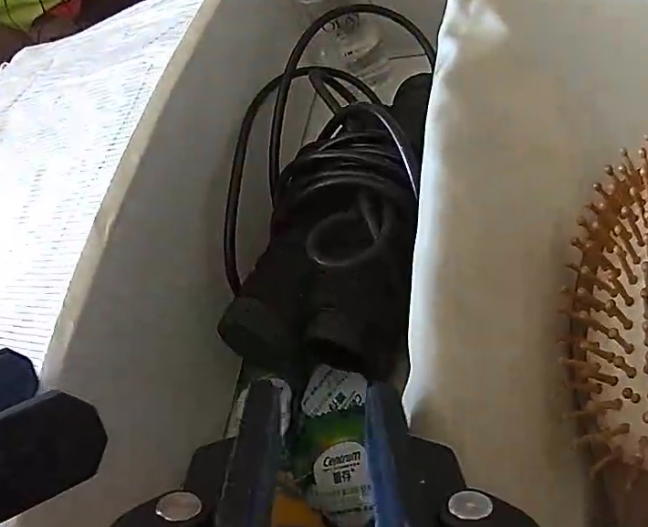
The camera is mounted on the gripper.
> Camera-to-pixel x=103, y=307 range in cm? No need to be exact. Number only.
17
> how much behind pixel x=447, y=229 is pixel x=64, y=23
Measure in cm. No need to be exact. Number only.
108
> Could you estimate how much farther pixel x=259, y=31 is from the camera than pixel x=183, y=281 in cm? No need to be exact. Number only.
4
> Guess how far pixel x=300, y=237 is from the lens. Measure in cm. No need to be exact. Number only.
20
